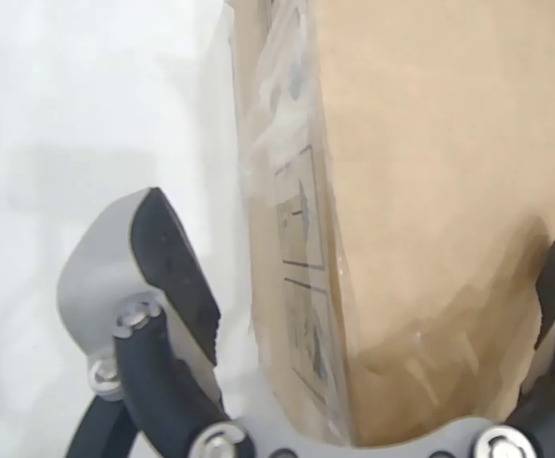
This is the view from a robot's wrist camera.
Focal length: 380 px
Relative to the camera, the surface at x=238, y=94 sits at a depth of 0.222m.
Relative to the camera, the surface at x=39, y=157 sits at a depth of 0.229m.
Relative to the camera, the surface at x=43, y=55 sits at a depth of 0.230m.
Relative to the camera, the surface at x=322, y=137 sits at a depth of 0.093m.
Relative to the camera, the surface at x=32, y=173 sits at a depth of 0.228m.
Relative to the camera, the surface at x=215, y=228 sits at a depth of 0.247m.
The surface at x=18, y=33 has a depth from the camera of 0.228m.
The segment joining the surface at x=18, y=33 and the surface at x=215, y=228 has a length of 0.152m.
